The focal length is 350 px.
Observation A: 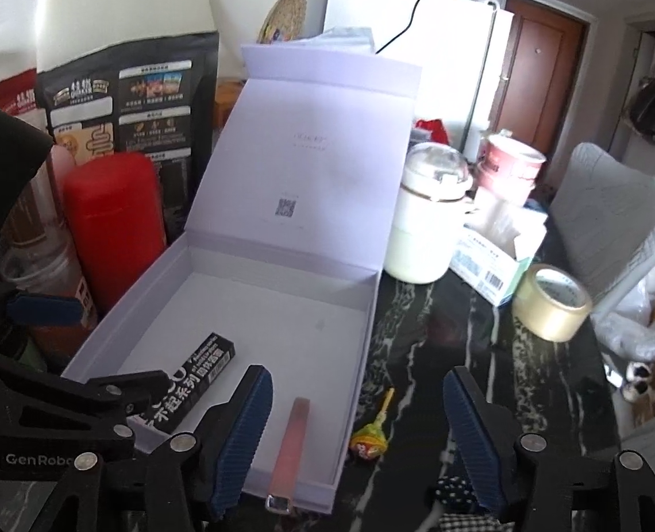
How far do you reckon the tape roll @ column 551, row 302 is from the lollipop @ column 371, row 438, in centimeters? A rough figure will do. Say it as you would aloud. twenty-seven centimetres
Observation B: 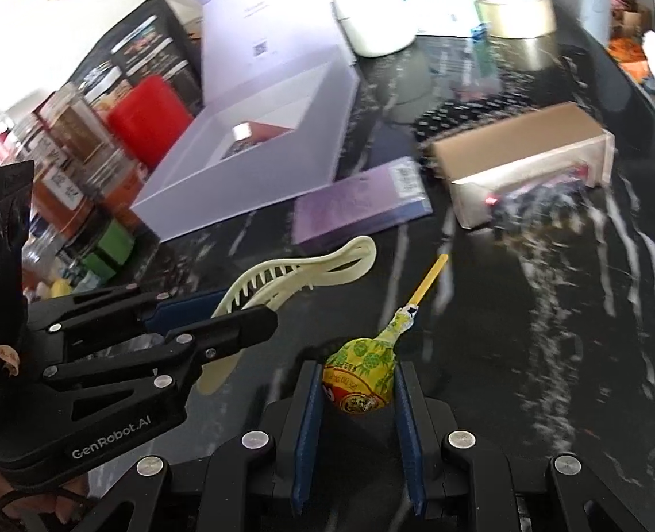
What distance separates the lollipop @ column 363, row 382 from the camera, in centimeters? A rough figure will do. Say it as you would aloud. eleven centimetres
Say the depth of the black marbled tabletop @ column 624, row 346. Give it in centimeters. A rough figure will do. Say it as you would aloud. eleven centimetres
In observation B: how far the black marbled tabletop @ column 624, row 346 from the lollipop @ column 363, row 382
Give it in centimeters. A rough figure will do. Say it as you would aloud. twelve centimetres
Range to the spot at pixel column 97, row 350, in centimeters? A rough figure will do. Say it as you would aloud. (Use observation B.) sixteen centimetres
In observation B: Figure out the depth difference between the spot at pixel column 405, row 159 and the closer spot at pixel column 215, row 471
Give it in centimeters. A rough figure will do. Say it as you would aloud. seventeen centimetres
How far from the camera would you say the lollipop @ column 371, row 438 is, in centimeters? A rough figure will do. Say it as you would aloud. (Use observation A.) twenty-four centimetres
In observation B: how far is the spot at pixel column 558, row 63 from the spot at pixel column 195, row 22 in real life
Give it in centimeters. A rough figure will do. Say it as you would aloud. sixty-seven centimetres
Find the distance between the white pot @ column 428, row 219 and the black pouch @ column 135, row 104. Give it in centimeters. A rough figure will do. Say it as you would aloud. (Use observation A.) thirty-six centimetres
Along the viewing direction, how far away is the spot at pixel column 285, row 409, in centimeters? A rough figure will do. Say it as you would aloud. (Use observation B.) nine centimetres
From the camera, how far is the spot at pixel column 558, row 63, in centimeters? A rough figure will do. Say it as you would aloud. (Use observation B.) twenty-six centimetres
